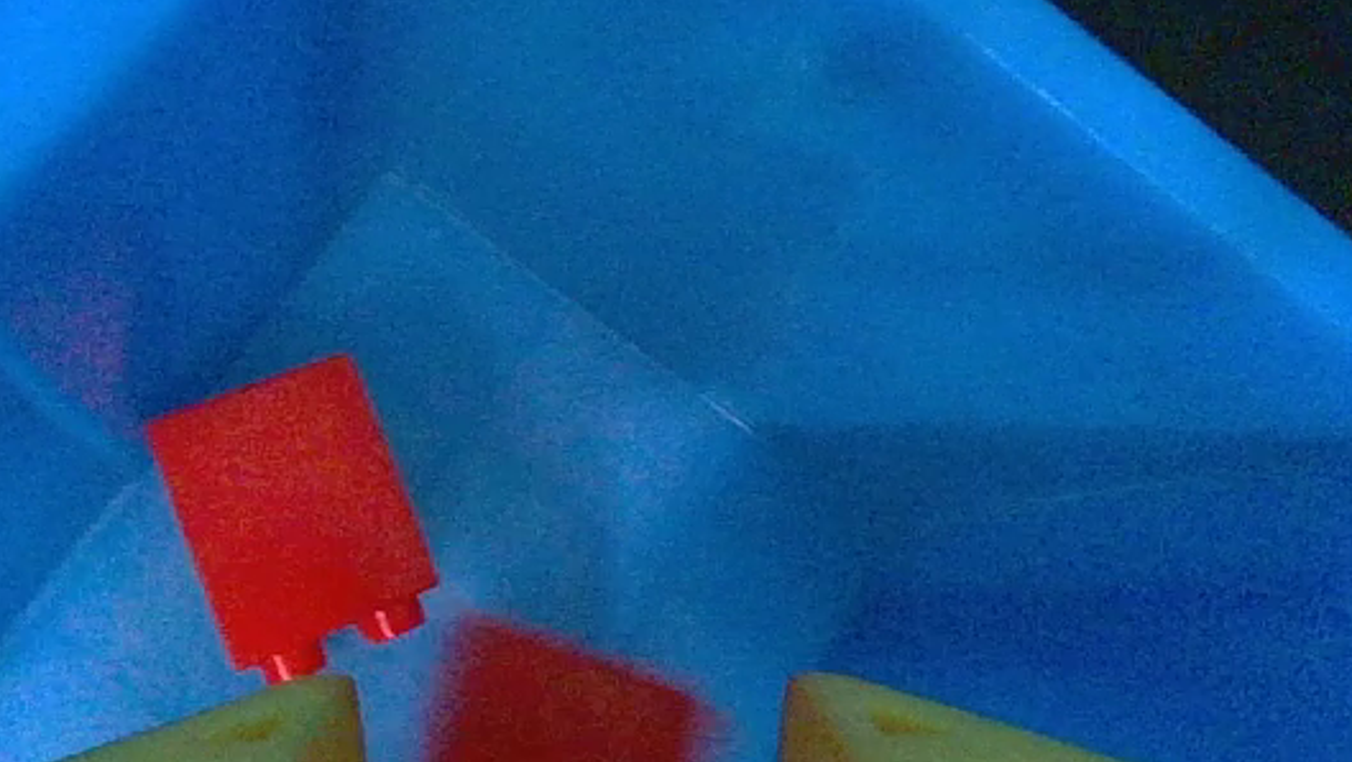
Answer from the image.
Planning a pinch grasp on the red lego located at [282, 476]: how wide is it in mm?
~30 mm
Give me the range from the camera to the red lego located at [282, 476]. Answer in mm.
~142 mm
